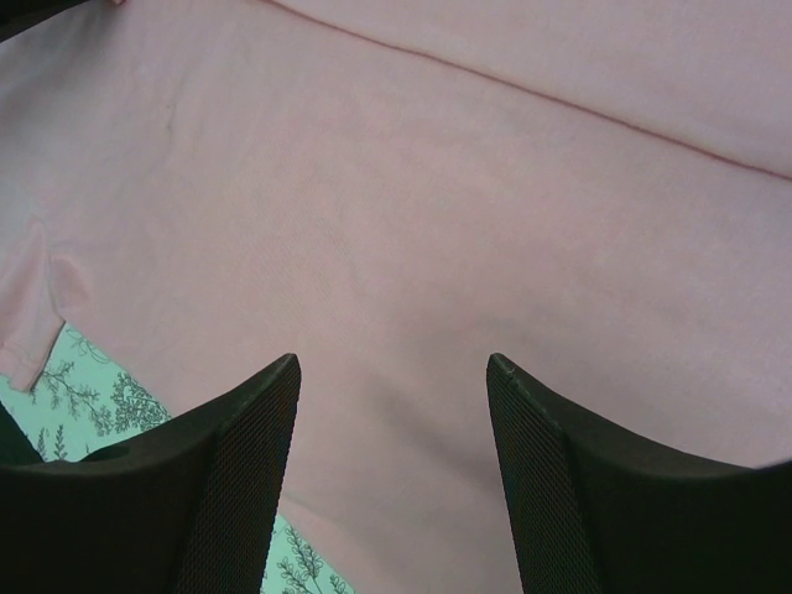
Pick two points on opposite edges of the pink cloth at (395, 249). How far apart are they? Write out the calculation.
Physical size ≈ 22.1 cm
Edges: (300, 529), (457, 68)
Size in the image = √((457 − 300)² + (529 − 68)²) = 487 px
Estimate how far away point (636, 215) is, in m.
0.177
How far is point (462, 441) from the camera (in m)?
0.197
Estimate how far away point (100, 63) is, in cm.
32.5
